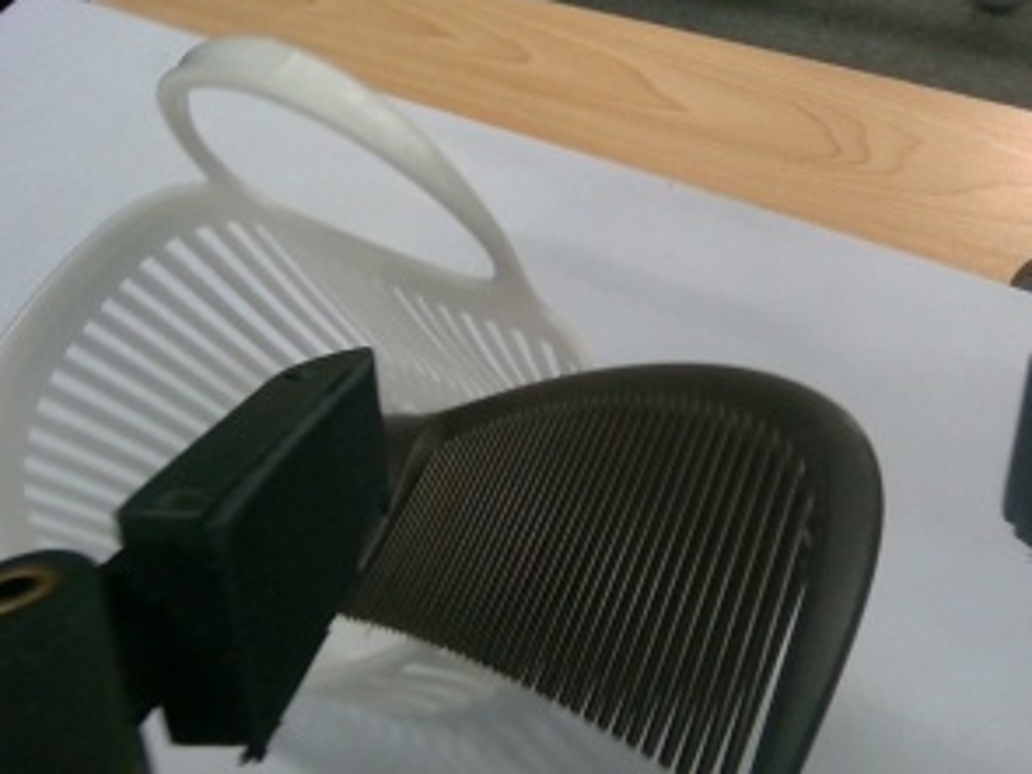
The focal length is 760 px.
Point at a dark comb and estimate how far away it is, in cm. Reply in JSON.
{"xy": [627, 544], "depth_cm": 10.0}
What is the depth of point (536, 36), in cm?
37.2
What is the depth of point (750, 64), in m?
0.341
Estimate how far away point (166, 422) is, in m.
0.211
